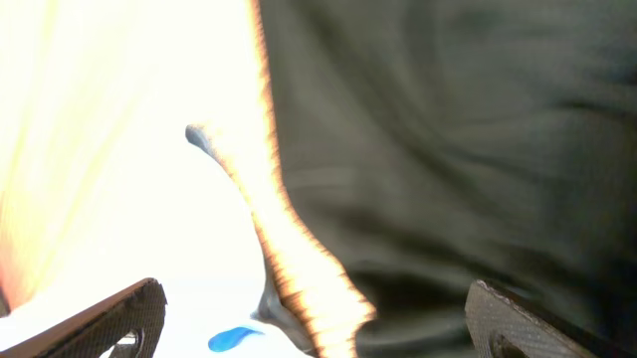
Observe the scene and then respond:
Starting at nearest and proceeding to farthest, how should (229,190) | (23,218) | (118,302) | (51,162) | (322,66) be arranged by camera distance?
(118,302), (322,66), (229,190), (51,162), (23,218)

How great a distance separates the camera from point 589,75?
0.11 metres

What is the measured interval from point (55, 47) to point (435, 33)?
1.282ft

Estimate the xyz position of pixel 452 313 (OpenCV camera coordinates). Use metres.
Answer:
(0.061, 0.061, 0.144)

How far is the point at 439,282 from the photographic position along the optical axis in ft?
0.48

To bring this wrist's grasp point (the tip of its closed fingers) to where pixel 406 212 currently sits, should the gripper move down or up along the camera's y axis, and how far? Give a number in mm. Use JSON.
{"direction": "up", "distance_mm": 19}

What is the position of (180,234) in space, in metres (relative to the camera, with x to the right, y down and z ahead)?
(-0.108, 0.045, 0.258)

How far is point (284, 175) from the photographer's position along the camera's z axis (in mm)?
190

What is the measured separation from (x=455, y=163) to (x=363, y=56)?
6.5cm

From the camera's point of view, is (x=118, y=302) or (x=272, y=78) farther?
(x=272, y=78)

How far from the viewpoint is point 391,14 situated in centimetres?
14.2

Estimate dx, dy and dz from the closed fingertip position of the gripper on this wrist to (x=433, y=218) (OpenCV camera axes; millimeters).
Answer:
(53, -17, 49)

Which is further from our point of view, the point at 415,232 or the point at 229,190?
the point at 229,190

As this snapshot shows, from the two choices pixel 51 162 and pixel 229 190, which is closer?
pixel 229 190

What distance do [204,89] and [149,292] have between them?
0.16m

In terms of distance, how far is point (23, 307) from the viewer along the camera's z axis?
547 millimetres

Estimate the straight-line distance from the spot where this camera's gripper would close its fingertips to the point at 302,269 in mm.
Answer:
100

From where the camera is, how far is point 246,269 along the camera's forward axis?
22.0cm

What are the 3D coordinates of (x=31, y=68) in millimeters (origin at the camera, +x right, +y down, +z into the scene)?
(-336, -130, 378)

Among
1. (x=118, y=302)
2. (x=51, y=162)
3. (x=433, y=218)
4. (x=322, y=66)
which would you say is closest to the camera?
(x=118, y=302)

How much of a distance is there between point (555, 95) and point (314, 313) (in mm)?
161

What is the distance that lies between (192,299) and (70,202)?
22.9 centimetres

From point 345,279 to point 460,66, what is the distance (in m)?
0.12

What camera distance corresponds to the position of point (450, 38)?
0.13 metres

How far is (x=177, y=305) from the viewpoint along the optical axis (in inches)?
10.86

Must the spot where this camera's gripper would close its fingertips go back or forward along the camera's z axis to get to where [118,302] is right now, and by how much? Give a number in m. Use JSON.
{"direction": "back", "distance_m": 0.021}

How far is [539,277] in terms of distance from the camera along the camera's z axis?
0.12 meters
